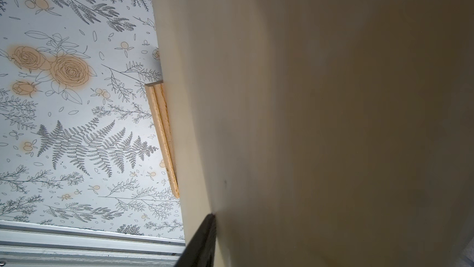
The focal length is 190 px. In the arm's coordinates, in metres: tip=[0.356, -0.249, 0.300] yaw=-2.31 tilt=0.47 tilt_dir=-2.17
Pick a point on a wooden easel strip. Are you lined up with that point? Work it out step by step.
Wooden easel strip: at (155, 91)
Spot straight below the gripper: (179, 86)
Offset right in the picture ≈ -0.038 m
Offset up in the picture ≈ 0.013 m (measured parallel to the ground, though from here the point appears below the landing spot)
Picture right, in the arm's axes = (cos(yaw), sin(yaw)) = (cos(-2.31), sin(-2.31)) = (-0.674, -0.739)
Picture up, in the arm's axes = (-sin(yaw), cos(yaw)) = (0.739, -0.674)
Move = offset right × picture right + offset up × picture up = -0.038 × (-0.674, -0.739) + 0.013 × (0.739, -0.674) = (0.035, 0.019) m
Goal = tip + move = (0.356, -0.249) + (0.035, 0.019) = (0.391, -0.230) m
Distance to move = √(0.035² + 0.019²) = 0.040 m
Lined up (within 0.02 m)? 0.040 ≥ 0.02, so no
